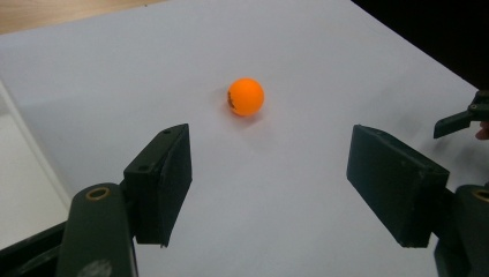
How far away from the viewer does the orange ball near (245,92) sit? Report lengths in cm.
25.9 centimetres
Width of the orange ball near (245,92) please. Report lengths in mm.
36 millimetres
